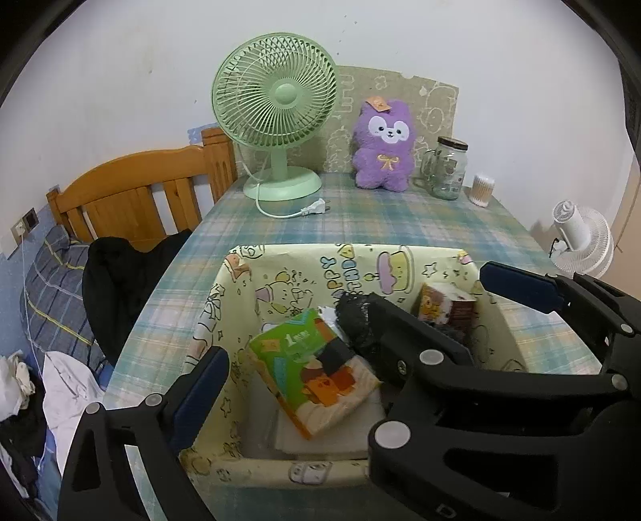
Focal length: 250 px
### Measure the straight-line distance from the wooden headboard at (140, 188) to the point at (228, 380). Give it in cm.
Roughly 74.6 centimeters

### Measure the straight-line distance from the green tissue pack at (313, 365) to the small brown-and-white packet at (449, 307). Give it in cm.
Roughly 10.0 centimeters

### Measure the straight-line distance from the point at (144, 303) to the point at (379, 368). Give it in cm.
Roughly 67.8 centimeters

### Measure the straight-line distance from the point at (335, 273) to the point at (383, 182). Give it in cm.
Roughly 39.3 centimeters

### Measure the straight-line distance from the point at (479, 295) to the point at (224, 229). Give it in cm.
Roughly 38.0 centimeters

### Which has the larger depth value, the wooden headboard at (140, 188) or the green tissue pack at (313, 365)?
The wooden headboard

